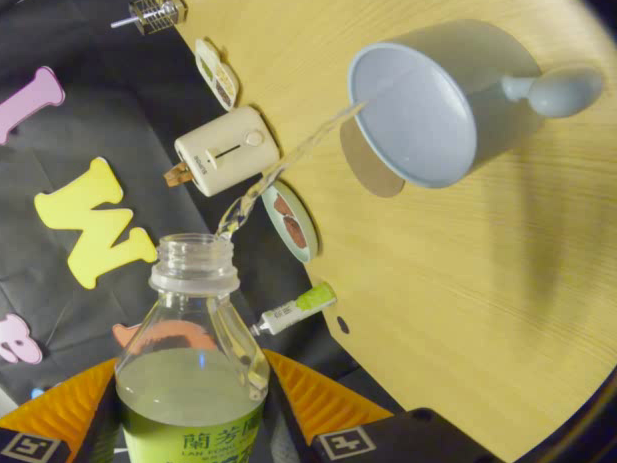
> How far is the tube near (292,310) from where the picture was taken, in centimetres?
The camera is 72.4 centimetres from the tube near (292,310).
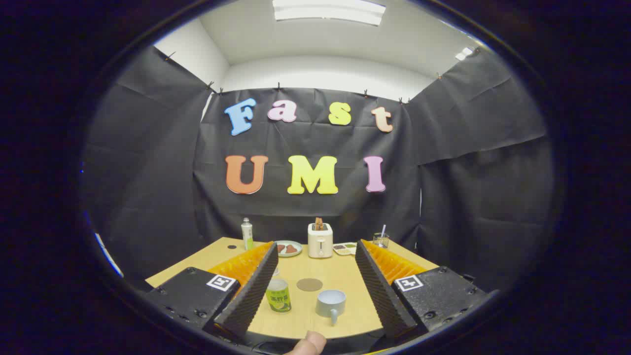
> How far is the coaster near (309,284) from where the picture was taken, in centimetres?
The camera is 44.7 centimetres from the coaster near (309,284).
